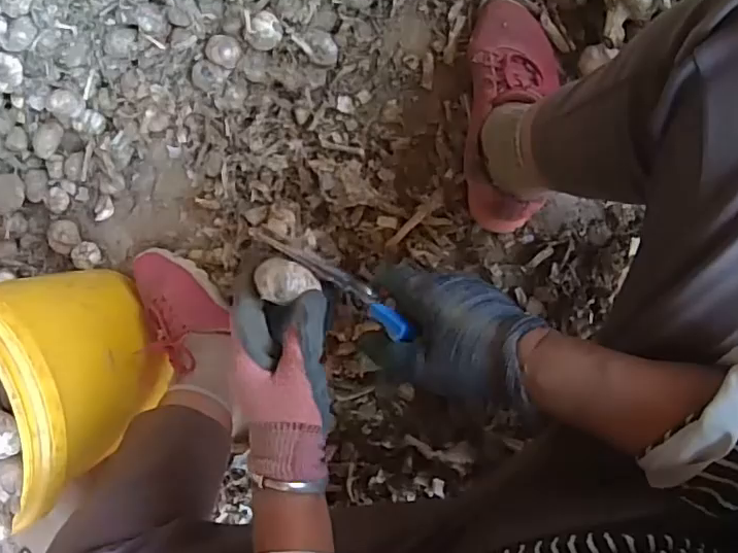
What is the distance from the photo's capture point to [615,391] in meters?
0.372

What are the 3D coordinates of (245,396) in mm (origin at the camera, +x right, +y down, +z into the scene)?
(-86, 84, 431)

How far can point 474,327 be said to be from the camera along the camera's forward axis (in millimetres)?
417

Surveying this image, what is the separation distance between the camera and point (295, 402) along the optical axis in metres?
0.423

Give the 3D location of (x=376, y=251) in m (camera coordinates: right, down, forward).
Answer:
(0.008, -0.028, 0.730)

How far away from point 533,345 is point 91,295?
0.530 metres

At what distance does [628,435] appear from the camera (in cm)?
37.0

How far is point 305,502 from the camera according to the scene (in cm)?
42.7

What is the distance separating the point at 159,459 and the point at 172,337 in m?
0.163

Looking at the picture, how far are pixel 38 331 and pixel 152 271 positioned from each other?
0.685 feet

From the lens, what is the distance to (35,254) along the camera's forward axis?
33.86 inches

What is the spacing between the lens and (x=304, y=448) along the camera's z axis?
0.423 meters

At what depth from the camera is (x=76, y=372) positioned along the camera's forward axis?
593 millimetres

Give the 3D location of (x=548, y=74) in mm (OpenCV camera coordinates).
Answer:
(197, -217, 634)

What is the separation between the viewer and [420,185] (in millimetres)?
727
